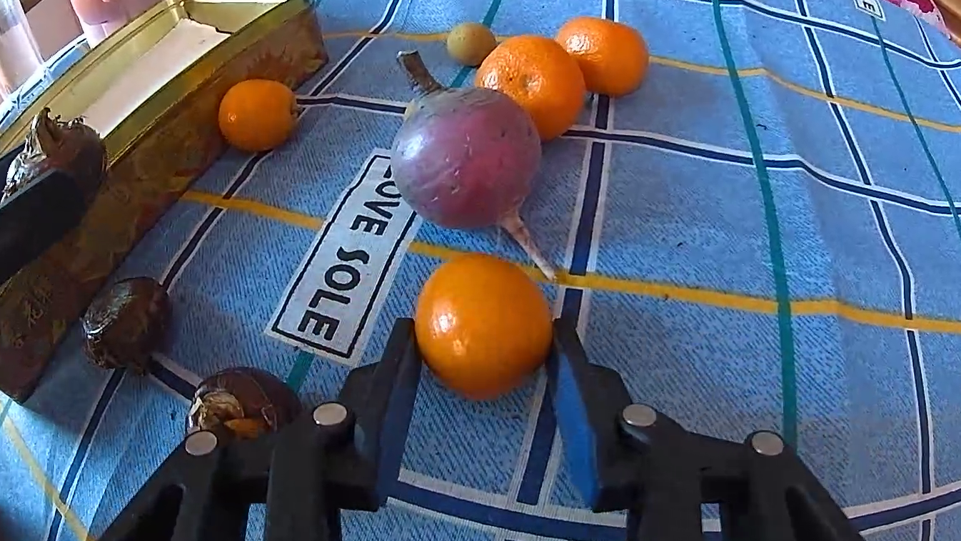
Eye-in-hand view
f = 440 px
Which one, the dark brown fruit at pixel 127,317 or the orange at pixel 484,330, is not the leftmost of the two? the orange
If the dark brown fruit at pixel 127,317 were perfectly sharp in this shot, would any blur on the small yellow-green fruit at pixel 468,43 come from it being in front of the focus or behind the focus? behind the focus
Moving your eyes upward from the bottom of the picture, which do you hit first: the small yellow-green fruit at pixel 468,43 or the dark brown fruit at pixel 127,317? the dark brown fruit
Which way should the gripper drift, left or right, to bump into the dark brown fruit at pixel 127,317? left
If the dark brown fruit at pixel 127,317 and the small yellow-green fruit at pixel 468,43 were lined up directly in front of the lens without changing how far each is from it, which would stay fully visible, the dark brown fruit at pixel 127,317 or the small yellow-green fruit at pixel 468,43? the dark brown fruit
